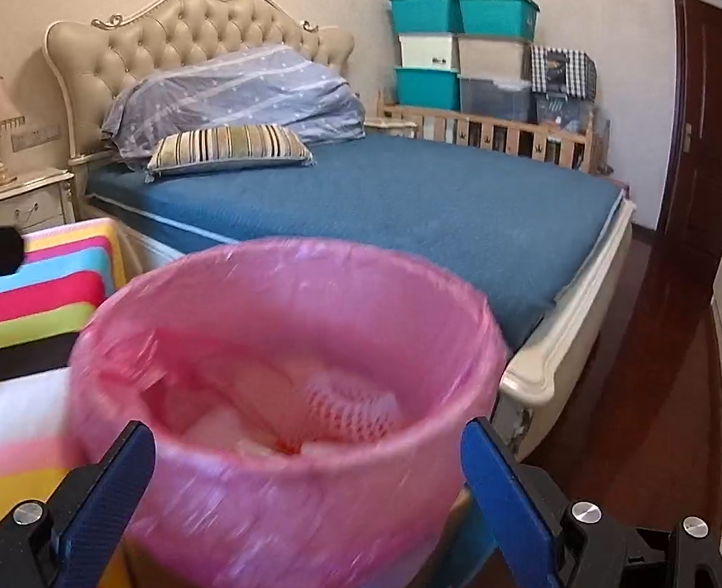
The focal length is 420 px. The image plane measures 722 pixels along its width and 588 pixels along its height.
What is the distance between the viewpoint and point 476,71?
2802mm

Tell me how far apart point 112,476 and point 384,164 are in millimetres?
1458

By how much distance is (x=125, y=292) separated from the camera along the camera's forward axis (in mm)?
240

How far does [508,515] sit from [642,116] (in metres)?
3.88

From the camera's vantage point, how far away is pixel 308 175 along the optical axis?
4.064 feet

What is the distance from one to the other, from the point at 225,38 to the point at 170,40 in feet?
1.15

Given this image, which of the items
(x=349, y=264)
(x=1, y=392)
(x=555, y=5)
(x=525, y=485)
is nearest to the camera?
(x=525, y=485)

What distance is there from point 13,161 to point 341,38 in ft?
7.38

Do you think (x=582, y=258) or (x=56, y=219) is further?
(x=56, y=219)

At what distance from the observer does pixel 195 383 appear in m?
0.28

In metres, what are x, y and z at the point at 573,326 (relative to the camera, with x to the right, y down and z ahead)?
(0.396, 0.055, 0.718)

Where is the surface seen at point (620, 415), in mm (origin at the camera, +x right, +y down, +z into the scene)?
(920, 402, 1241)

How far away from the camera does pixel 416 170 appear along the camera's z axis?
1.37 m

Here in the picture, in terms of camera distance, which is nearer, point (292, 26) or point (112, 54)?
point (112, 54)

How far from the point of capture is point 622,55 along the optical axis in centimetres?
263.2

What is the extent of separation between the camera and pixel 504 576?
74.6 centimetres

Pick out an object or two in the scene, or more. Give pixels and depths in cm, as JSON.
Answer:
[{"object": "pink-lined bin", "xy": [286, 410], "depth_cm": 32.7}]

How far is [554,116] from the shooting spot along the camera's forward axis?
8.467 ft
